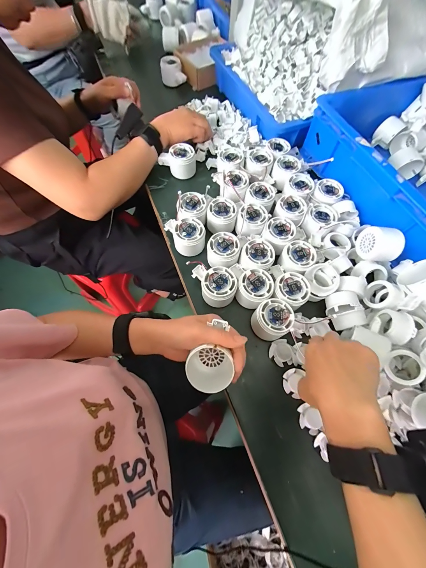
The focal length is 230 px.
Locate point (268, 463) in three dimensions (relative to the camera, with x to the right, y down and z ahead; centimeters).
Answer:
(7.9, 25.3, 32.1)

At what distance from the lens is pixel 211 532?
433mm

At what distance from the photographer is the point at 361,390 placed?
20.9 centimetres

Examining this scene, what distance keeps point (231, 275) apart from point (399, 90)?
1.923 feet

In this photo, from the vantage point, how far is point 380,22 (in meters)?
0.41

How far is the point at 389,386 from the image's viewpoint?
338 millimetres

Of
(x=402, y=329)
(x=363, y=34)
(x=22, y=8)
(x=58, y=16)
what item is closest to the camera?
(x=402, y=329)

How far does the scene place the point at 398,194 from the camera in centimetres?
38.3

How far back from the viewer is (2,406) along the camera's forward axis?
16.8 cm

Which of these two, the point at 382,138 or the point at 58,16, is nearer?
the point at 382,138

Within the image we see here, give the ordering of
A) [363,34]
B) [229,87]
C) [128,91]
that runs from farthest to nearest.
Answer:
[229,87], [128,91], [363,34]

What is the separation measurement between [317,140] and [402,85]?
0.704 ft

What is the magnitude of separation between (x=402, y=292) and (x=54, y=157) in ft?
2.00

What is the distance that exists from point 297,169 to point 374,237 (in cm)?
21.7

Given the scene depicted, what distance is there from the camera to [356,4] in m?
0.38

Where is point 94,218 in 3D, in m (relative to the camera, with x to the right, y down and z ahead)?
(-0.240, -0.133, 0.459)

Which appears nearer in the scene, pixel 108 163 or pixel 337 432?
pixel 337 432

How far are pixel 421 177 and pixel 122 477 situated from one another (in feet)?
2.50

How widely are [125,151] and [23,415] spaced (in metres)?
0.47

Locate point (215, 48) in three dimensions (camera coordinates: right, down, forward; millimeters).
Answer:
(6, -643, 622)

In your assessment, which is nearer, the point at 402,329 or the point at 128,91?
the point at 402,329

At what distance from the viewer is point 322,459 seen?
31.3 cm

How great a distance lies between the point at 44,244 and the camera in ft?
1.92
